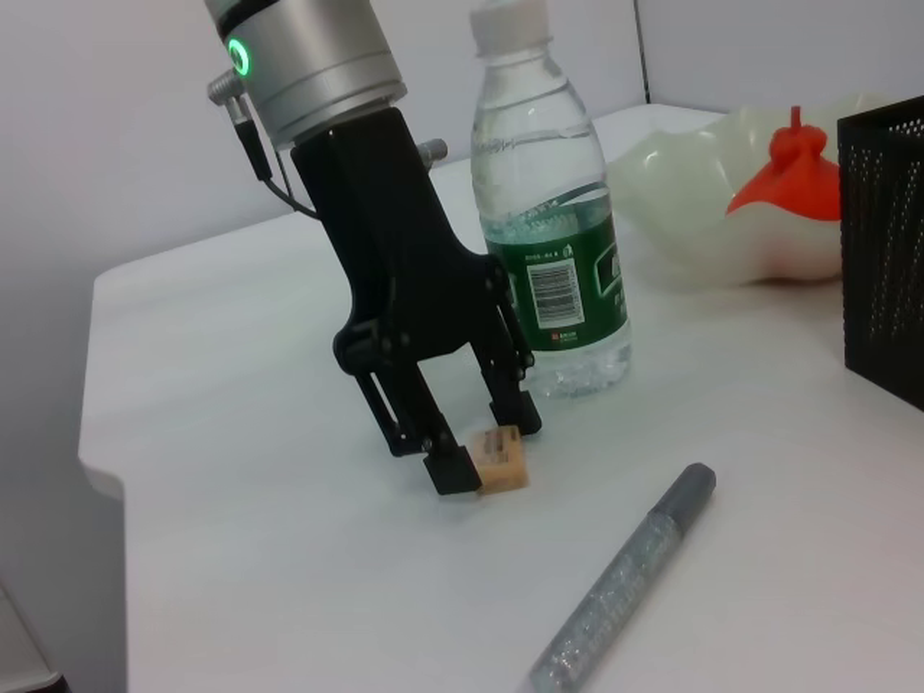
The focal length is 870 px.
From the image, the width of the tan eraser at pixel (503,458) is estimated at 0.8 inches.
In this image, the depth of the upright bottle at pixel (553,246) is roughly 14.8 inches.
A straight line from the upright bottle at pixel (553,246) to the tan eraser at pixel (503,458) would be 3.7 inches long.
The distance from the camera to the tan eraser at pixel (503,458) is 14.1 inches.
